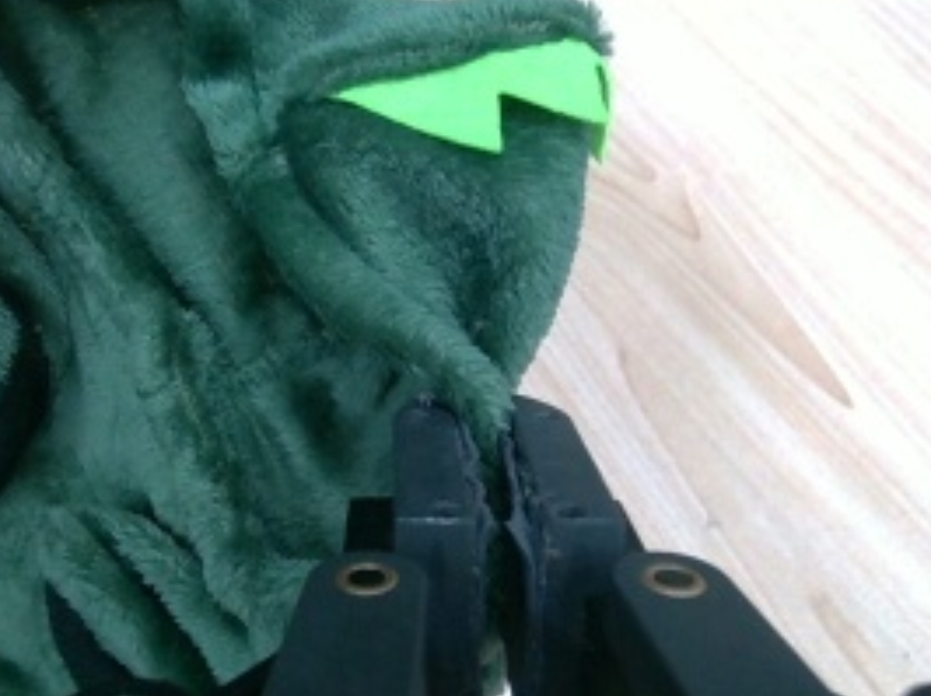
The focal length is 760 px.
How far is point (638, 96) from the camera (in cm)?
26.9
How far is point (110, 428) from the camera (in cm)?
13.2
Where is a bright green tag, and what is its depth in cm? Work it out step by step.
Position in the image: (442, 103)
Edge pixels: (363, 85), (607, 100)
Span in pixels = sqrt((607 - 363)^2 + (100 - 85)^2) = 244 px
Actual span ≈ 3.1 cm
Distance from the camera = focal length * actual span / span in pixels = 760 * 3.1 / 244 = 9.7 cm
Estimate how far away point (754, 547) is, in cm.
21.9
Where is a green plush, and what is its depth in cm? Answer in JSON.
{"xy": [208, 260], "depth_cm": 12.0}
